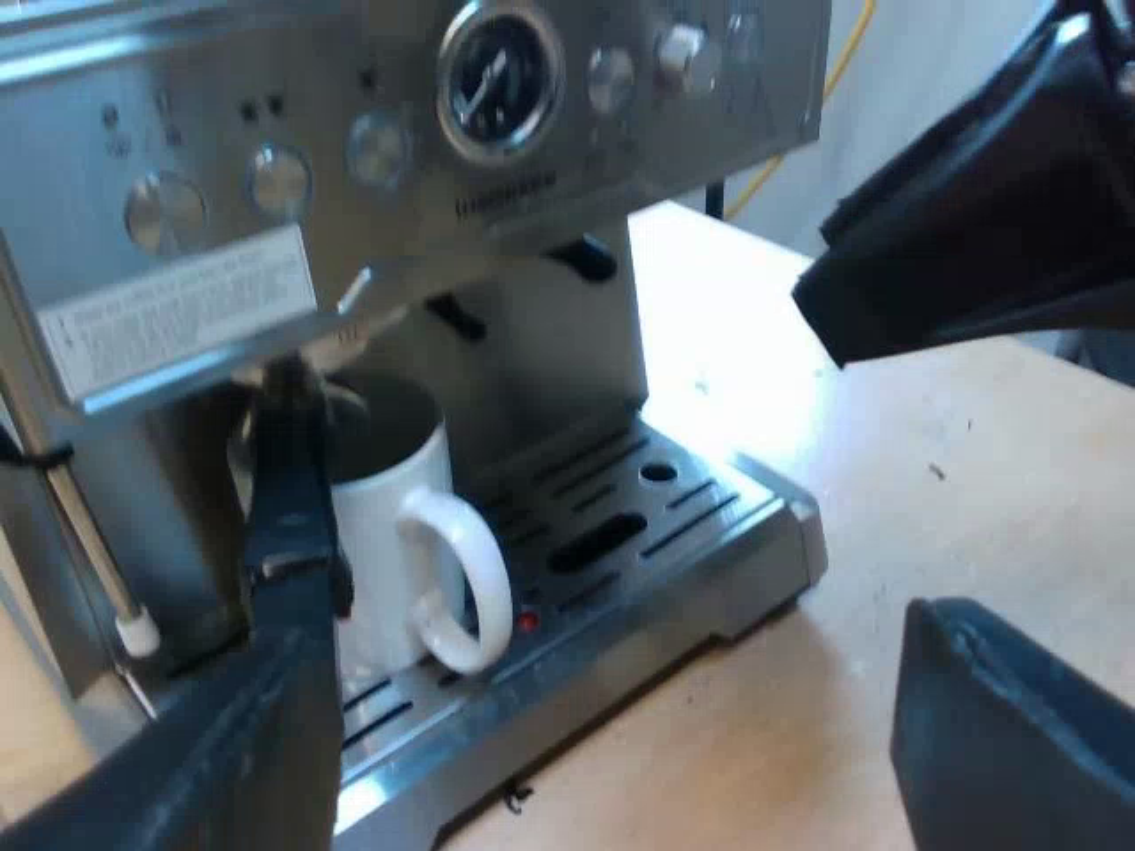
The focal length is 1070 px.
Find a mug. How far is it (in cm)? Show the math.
Position in the image: (412, 539)
Edge pixels: (411, 384), (426, 655)
Apparent size = √((426 − 411)² + (655 − 384)²) = 271 px
True size ≈ 11.0 cm
Distance = focal length × true size / apparent size = 1070 × 11.0 / 271 = 43.4 cm
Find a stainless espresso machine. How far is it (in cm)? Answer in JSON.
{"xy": [376, 185], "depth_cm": 29.7}
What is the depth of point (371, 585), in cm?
40.2
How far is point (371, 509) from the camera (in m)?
0.382
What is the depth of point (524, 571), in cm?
47.8
